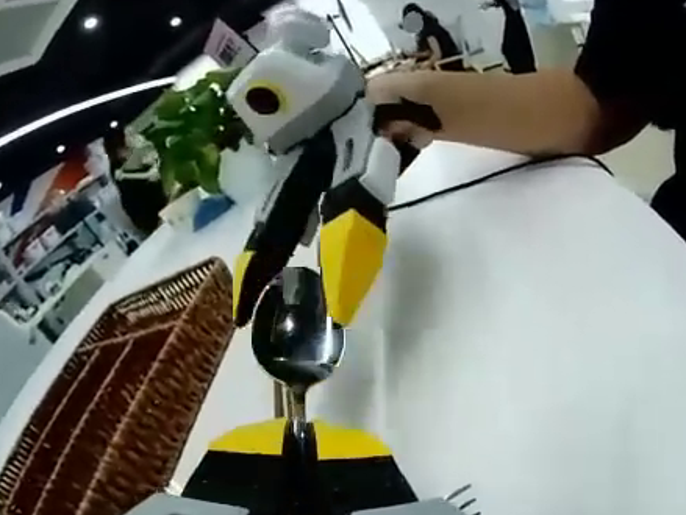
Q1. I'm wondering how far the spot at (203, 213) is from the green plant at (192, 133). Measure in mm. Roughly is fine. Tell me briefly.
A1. It's about 217 millimetres.

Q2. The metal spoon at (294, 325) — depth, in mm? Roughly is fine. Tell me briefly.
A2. Looks like 139 millimetres.

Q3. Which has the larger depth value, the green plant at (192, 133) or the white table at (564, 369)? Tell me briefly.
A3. My answer is the green plant.

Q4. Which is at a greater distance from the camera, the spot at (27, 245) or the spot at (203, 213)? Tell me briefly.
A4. The spot at (27, 245) sits farther back.

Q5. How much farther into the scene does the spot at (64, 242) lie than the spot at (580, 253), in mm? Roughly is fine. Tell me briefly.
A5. Roughly 2778 millimetres farther from the camera.

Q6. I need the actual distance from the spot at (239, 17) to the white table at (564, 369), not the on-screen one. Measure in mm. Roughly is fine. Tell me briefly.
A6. My estimate is 5270 millimetres.

